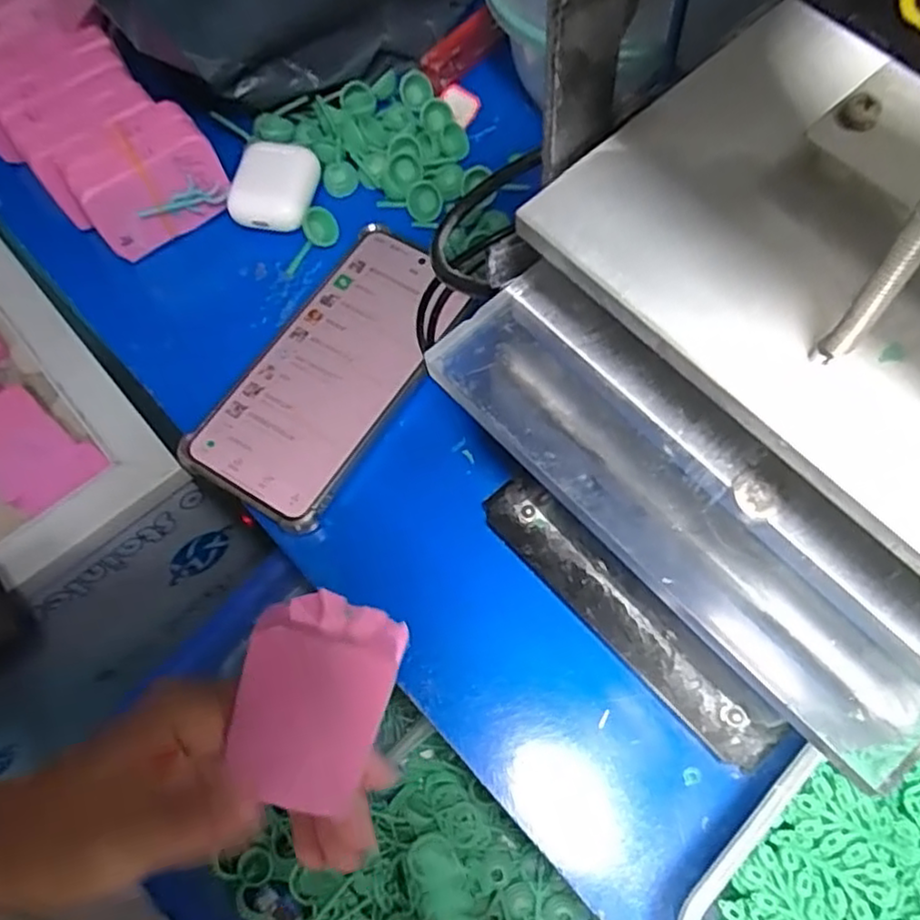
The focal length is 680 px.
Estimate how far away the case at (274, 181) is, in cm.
36.7
